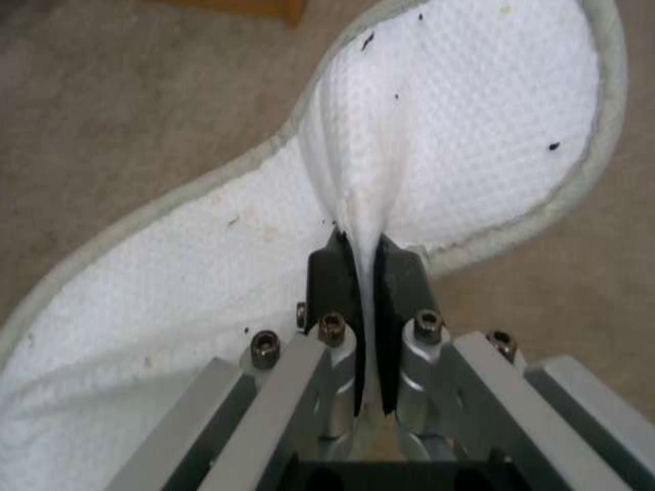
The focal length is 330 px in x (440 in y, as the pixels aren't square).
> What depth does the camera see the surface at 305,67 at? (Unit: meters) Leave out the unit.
0.460
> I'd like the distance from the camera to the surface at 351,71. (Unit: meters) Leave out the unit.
0.137
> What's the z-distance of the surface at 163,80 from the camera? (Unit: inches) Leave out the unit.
17.7
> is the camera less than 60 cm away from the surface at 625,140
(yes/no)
Yes.
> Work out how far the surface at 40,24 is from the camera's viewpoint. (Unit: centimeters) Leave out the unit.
49.3
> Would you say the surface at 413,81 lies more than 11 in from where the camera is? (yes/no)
No.
